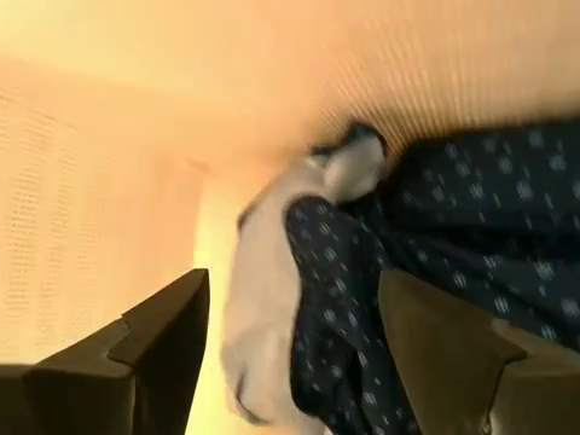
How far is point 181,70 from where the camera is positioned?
7.73 inches

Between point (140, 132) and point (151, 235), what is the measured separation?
0.087 metres

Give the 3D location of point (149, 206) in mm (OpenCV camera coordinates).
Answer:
(-117, -10, 315)

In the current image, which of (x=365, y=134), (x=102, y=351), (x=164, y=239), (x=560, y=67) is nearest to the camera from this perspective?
(x=102, y=351)

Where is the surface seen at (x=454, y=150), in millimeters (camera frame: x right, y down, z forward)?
(90, -37, 225)

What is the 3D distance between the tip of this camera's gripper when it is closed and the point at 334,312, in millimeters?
89

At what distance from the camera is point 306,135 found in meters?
0.252

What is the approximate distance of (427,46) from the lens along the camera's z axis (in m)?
0.160

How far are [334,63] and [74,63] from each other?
139mm

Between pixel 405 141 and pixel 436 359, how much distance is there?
7.21 inches

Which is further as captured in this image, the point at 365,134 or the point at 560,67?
the point at 365,134

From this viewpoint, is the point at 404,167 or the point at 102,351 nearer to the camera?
the point at 102,351

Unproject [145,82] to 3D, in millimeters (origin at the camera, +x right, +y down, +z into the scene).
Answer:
(-80, -75, 211)

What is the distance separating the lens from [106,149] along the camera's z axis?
278mm

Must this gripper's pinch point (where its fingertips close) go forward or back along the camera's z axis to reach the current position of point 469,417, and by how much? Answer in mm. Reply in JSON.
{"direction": "back", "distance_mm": 39}

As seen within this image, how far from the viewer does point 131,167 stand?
0.972 ft

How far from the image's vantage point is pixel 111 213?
28.6 centimetres

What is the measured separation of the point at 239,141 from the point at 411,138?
0.114 meters

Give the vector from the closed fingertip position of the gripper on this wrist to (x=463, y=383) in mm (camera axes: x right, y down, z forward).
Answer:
(30, 10, -37)

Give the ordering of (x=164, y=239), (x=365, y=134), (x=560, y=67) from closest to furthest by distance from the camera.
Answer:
(x=560, y=67)
(x=365, y=134)
(x=164, y=239)

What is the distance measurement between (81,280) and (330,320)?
0.184 meters

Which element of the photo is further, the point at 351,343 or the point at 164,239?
the point at 164,239

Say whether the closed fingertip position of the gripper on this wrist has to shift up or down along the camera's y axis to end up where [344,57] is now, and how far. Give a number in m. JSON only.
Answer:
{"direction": "up", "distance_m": 0.088}

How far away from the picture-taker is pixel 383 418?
0.172 metres

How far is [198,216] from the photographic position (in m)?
0.364

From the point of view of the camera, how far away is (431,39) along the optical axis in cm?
15.6
